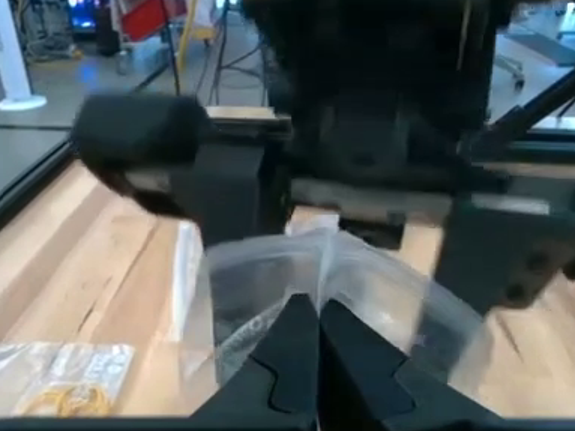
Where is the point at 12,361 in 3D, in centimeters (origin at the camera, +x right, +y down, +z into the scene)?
(-17.7, 9.4, 30.1)

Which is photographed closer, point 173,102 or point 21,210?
point 173,102

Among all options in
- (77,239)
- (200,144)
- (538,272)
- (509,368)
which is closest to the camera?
(538,272)

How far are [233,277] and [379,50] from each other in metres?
0.070

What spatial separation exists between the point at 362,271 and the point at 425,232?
352 millimetres

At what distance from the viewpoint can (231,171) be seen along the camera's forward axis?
135mm

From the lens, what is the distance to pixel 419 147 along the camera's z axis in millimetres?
136

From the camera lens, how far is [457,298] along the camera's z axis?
0.121 meters

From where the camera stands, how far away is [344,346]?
0.079m

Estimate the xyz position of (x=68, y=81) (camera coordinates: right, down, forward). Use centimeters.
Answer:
(-157.6, -96.0, 347.6)

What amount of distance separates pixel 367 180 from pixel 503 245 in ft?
0.139

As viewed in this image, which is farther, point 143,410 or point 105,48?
point 105,48

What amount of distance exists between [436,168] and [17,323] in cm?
31.7

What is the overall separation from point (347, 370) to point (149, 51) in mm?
4110

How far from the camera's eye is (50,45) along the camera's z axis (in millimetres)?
3698

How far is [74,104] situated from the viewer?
3.060 meters

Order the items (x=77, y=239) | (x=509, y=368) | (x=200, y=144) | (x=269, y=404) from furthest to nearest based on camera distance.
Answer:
(x=77, y=239) → (x=509, y=368) → (x=200, y=144) → (x=269, y=404)

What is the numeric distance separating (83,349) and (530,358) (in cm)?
29.4

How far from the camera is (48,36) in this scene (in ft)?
12.205

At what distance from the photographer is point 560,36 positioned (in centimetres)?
418.6

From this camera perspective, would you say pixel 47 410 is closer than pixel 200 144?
No

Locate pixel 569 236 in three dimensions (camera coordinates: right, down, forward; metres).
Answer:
(0.064, 0.005, 0.112)

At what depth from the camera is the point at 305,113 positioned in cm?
14.0
